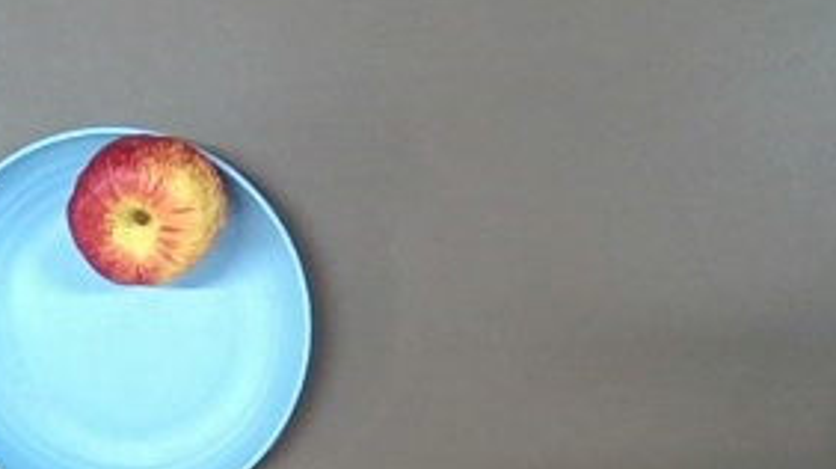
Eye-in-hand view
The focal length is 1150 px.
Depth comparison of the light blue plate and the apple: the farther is the light blue plate.
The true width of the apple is 7.2 cm.
